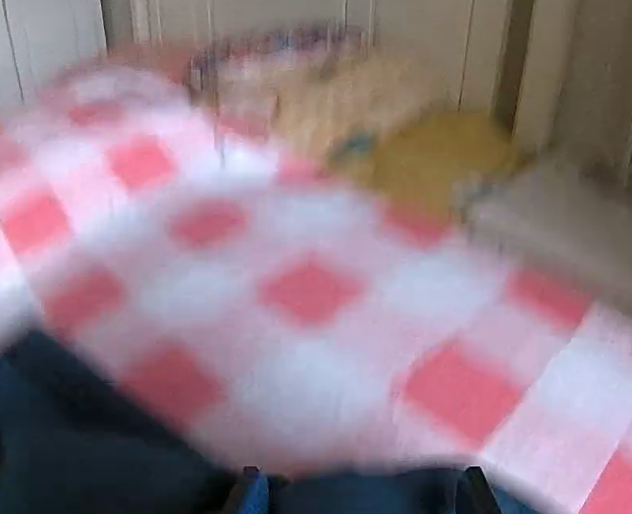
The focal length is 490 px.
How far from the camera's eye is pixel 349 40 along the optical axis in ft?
3.034

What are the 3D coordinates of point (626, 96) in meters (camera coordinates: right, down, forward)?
(0.559, -0.333, 0.744)

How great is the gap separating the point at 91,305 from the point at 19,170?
0.641ft

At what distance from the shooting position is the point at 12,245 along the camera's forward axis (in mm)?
347

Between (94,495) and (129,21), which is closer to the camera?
(94,495)

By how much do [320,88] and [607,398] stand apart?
0.752 metres

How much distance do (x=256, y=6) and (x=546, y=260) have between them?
1.084 metres

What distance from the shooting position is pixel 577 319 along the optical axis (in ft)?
0.899

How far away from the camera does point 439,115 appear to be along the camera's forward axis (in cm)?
94.0

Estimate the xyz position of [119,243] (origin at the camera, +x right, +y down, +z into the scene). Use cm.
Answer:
(-15.4, -1.6, 36.3)

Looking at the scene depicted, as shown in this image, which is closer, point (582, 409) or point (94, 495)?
point (94, 495)

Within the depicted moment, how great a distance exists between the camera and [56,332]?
0.285 meters

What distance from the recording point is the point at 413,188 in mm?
751

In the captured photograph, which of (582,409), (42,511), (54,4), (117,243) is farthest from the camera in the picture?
(54,4)

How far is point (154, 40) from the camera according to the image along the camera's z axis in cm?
166.2

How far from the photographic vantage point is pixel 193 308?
29.6cm

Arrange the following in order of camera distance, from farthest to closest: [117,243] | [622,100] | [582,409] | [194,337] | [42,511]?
1. [622,100]
2. [117,243]
3. [194,337]
4. [582,409]
5. [42,511]

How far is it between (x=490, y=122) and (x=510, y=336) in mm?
767

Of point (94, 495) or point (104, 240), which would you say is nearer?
point (94, 495)

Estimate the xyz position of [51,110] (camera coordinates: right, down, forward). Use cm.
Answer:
(-32.7, -19.8, 52.5)

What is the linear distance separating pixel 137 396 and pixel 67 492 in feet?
0.394

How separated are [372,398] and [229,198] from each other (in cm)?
23.1

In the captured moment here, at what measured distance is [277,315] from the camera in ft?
0.938
